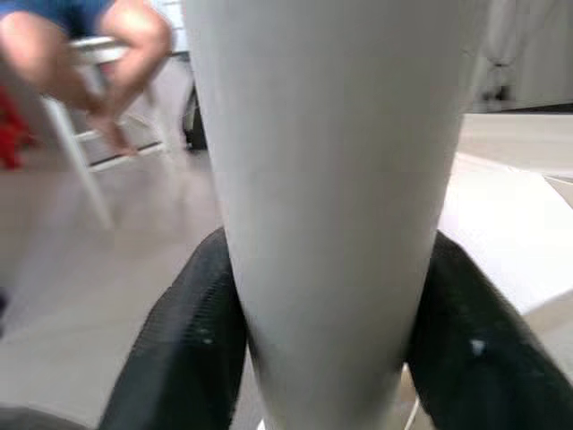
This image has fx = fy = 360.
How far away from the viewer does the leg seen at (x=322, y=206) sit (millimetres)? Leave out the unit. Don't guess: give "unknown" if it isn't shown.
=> 52
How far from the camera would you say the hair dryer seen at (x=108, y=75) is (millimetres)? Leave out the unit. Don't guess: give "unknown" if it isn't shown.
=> unknown
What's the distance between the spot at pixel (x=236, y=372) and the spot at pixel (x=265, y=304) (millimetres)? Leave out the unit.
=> 13
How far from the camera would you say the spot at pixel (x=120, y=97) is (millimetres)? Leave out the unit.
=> 1017
